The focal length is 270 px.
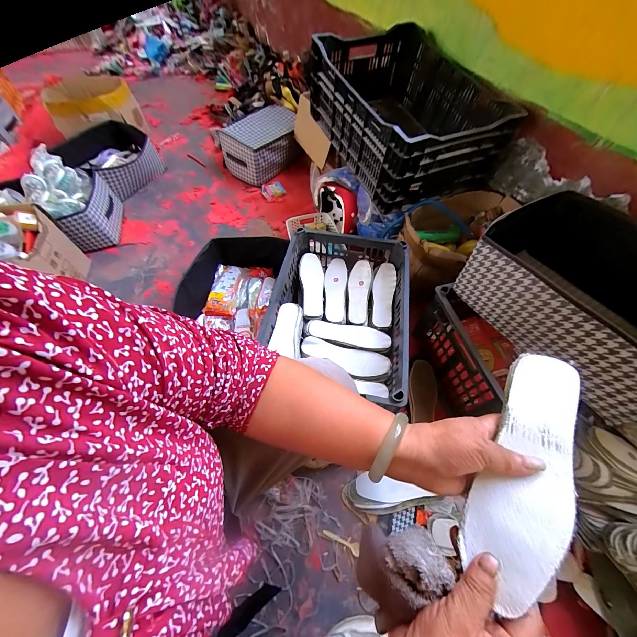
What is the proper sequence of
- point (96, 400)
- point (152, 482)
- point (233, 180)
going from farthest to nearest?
point (233, 180) > point (152, 482) > point (96, 400)

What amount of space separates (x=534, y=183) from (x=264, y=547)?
126.5 centimetres

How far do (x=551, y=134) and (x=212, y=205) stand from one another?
135.7 cm

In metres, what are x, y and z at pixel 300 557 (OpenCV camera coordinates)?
(-0.043, 0.560, 0.635)

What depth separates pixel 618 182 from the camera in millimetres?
670

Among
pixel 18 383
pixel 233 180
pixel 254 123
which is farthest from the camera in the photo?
pixel 233 180

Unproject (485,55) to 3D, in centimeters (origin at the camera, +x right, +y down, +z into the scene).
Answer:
(49.7, -78.4, 80.8)

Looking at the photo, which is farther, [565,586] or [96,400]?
[565,586]

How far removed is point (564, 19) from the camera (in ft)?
2.065

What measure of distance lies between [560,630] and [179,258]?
1592 mm

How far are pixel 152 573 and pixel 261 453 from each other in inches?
7.80

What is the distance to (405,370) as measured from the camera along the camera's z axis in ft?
1.944

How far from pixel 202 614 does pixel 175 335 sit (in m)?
0.231

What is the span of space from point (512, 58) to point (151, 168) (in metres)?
1.695

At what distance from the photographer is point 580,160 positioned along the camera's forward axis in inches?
28.20

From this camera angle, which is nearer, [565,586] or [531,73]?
[565,586]

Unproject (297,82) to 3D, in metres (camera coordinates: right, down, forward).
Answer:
(-0.123, -1.375, 1.585)

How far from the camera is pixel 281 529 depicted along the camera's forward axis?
2.157 ft

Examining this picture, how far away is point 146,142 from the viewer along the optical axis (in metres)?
1.521

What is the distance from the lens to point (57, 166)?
1170 mm

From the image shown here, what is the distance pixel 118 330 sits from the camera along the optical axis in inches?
7.63

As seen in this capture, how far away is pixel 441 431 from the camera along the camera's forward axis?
268 millimetres
